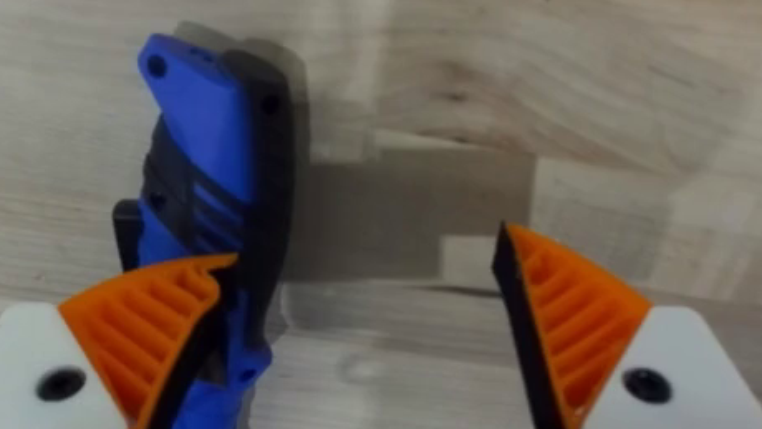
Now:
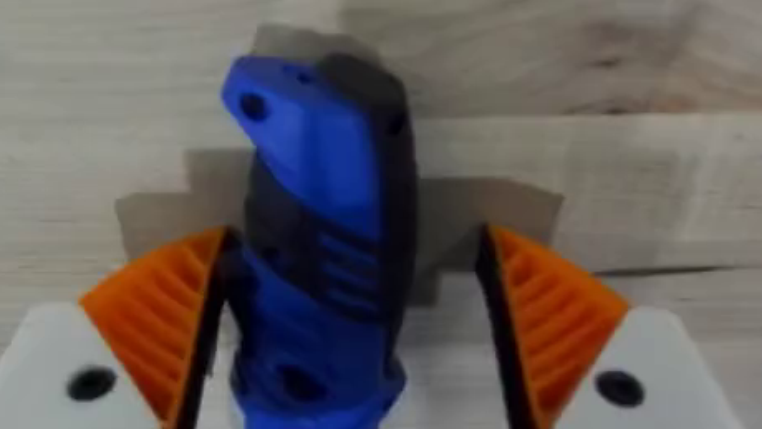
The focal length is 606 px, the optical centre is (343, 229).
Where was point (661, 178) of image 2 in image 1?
[497, 206]
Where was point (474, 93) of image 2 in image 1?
[349, 102]
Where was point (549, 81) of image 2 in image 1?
[409, 104]
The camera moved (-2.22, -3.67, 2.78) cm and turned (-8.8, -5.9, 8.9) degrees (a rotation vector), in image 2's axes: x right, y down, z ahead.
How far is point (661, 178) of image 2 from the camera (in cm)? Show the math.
Same point in image 1: (497, 206)
Lens distortion: small
Without the rotation = (497, 206) rotated by (8.8, 5.9, -8.9) degrees = (556, 79)
Disparity in x = 556 - 661 = -105 px
Pixels from centre = 556 - 343 = 213 px
Depth = (focal length × move right - pixels from centre × move ahead) / disparity = (606 × (-2.22) - 213 × 2.78) / (-105) = (-1345.32 - 592.14) / (-105) = -1937.46 / (-105) = 18.5 cm
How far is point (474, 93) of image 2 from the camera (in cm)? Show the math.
Same point in image 1: (349, 102)
Lens distortion: small
Without the rotation = (349, 102) rotated by (8.8, 5.9, -8.9) degrees = (385, -4)
Disparity in y = -4 - 93 = -97 px
Pixels from centre = -4 - 229 = -233 px
Depth = (focal length × move down - pixels from centre × move ahead) / disparity = (606 × (-3.67) - (-233) × 2.78) / (-97) = (-2224.02 - (-647.74)) / (-97) = -1576.28 / (-97) = 16.3 cm
